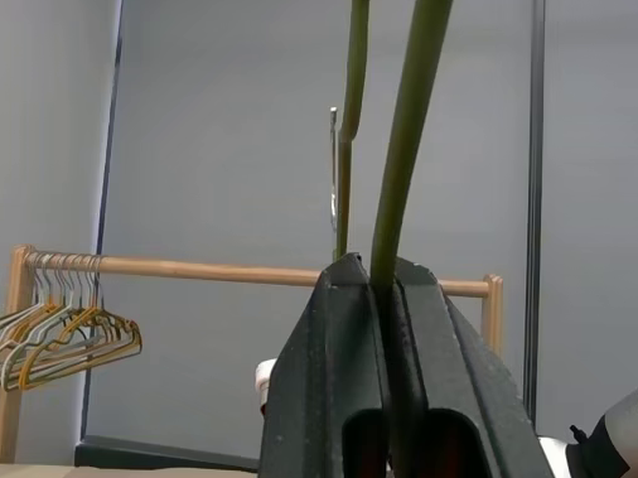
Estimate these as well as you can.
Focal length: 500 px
Along the viewing direction, how far away is the spot at pixel (470, 382), in cm?
=> 6.4 cm
Along the viewing direction, how far away is the spot at pixel (346, 332), in cm?
=> 7.0 cm
Along the viewing direction, how far away is the spot at pixel (66, 319), in cm?
=> 80.7 cm
Along the viewing direction, how far away is the spot at pixel (10, 380), in cm?
=> 66.6 cm
Along the viewing direction, how far away is the spot at pixel (35, 380), in cm?
=> 69.5 cm
Along the viewing direction, how far away is the spot at pixel (410, 315), in cm?
=> 7.2 cm
